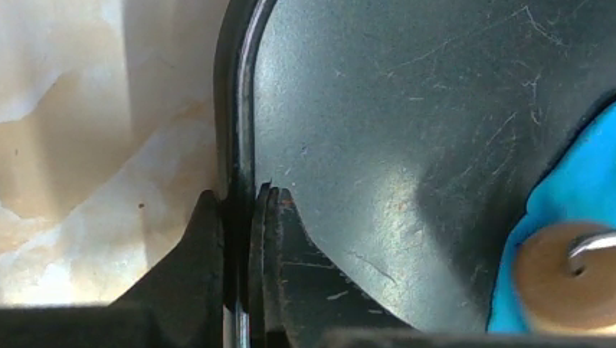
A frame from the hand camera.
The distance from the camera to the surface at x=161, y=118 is 13.3 centimeters.
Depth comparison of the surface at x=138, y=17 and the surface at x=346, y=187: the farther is the surface at x=346, y=187.
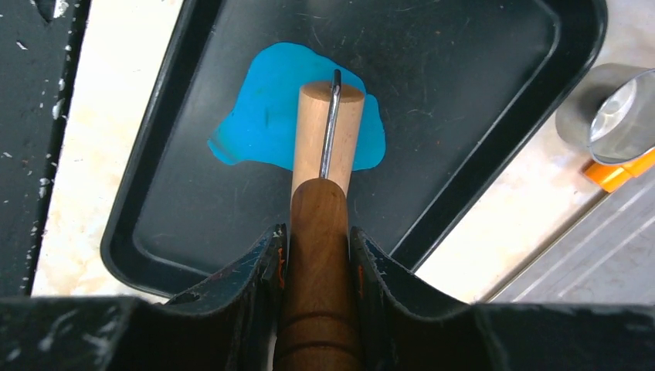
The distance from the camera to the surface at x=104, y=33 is 19.7 centimeters.
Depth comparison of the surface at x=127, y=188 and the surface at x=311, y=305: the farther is the surface at x=127, y=188.
